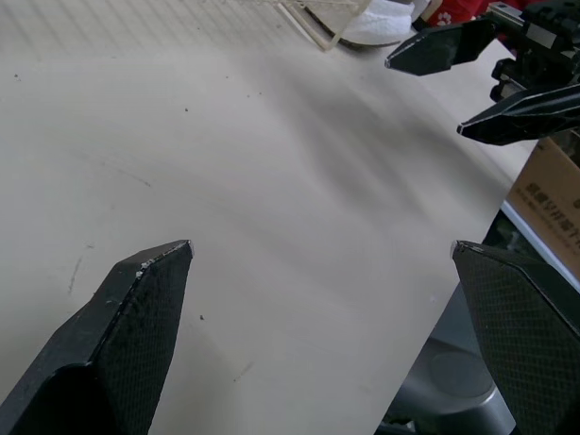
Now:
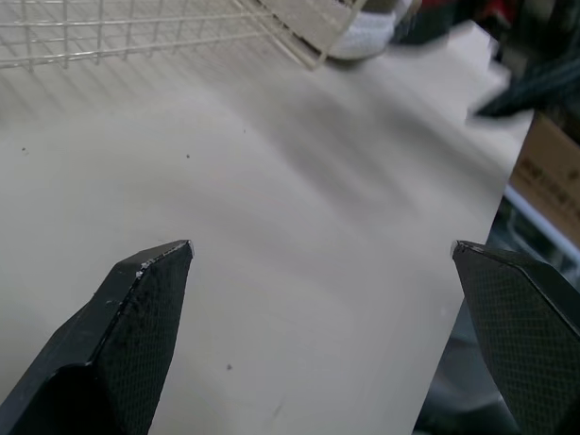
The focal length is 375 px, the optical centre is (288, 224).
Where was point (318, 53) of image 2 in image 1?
[332, 35]
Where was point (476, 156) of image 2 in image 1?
[481, 156]
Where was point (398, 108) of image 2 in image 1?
[407, 99]
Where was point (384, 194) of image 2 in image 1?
[384, 178]
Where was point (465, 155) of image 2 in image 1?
[470, 154]
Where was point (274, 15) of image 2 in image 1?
out of view
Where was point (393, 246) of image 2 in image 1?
[387, 228]
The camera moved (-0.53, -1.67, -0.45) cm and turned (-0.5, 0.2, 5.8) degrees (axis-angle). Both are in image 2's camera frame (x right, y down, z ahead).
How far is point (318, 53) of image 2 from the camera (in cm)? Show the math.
Same point in image 1: (332, 35)
Lens distortion: small
With the camera's turn undone = (332, 35) rotated by (0.5, -0.2, -5.8) degrees = (311, 28)
Parallax in y = 28 − 53 = -25 px
Pixels from centre = 28 − 224 = -196 px
Depth = (focal length × move down − pixels from centre × move ahead) ÷ parallax = (375 × (-1.67) − (-196) × (-0.45)) ÷ (-25) = (-626.25 − 88.2) ÷ (-25) = -714.45 ÷ (-25) = 28.6 cm
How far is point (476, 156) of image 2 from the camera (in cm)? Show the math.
Same point in image 1: (481, 156)
Lens distortion: small
With the camera's turn undone = (481, 156) rotated by (0.5, -0.2, -5.8) degrees = (472, 134)
Parallax in y = 134 − 156 = -22 px
Pixels from centre = 134 − 224 = -90 px
Depth = (focal length × move down − pixels from centre × move ahead) ÷ parallax = (375 × (-1.67) − (-90) × (-0.45)) ÷ (-22) = (-626.25 − 40.5) ÷ (-22) = -666.75 ÷ (-22) = 30.3 cm
